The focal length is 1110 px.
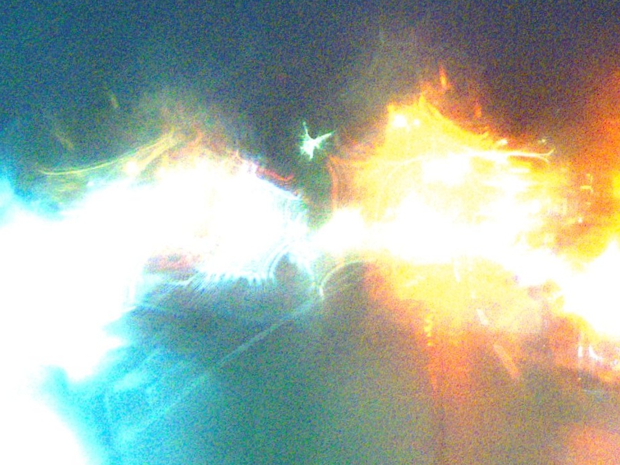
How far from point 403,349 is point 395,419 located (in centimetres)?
486

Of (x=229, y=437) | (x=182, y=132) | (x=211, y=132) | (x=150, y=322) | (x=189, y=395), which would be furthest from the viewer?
(x=211, y=132)

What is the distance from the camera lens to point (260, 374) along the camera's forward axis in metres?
11.1

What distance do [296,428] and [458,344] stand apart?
19.2ft

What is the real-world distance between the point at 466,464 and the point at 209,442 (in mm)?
1766

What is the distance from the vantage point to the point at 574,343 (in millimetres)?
9129

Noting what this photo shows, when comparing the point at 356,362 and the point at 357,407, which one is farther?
the point at 356,362

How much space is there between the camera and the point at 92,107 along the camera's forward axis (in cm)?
5984

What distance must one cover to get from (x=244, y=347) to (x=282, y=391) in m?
3.60

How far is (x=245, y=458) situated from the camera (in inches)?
286

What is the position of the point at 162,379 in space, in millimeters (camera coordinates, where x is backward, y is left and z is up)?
(-10832, 1388, -1335)

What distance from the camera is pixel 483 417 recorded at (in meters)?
8.67

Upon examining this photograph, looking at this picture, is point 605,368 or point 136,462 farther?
point 605,368

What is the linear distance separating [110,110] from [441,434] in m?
53.6

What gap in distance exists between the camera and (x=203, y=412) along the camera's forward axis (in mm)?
9120

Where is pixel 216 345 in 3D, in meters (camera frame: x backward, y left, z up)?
(-13.72, 1.12, -1.30)

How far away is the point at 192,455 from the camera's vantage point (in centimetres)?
727

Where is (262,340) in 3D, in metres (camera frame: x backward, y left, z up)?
(-14.60, 0.61, -1.33)

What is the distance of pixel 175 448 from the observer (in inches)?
300

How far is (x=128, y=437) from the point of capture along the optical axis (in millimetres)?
8078

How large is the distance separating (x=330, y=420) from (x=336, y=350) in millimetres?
4206

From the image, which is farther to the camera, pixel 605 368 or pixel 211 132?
pixel 211 132

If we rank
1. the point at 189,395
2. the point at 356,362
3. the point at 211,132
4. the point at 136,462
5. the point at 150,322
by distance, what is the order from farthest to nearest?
the point at 211,132
the point at 150,322
the point at 356,362
the point at 189,395
the point at 136,462
